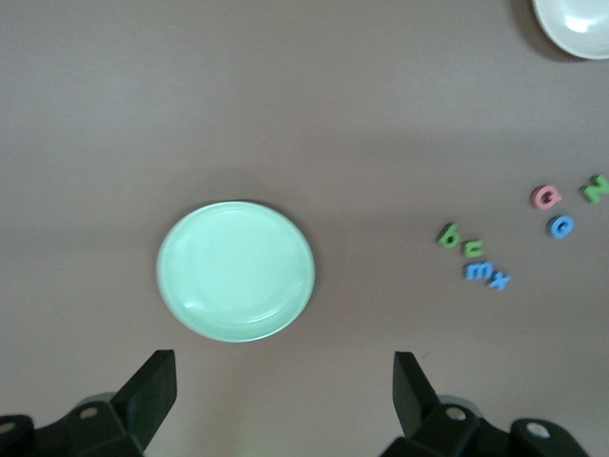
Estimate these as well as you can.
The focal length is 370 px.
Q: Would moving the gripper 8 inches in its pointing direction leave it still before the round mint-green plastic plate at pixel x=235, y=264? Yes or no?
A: Yes.
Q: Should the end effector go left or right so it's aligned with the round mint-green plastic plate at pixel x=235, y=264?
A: Left.
